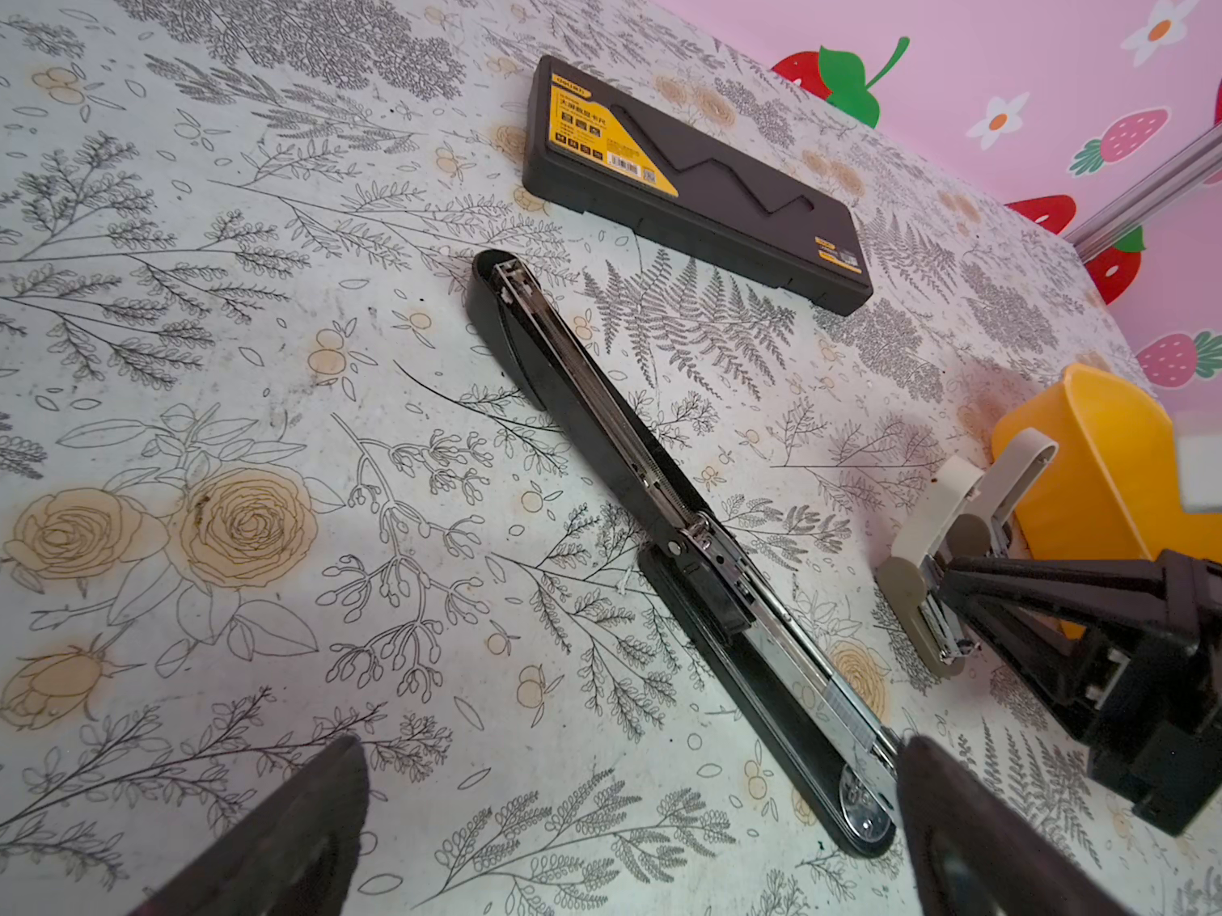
How long is the black case @ (742, 217) physically, in centimetres? Digits only.

24.8

Between the yellow label @ (581, 129) and the long black stapler @ (823, 732), which is at greater depth?

yellow label

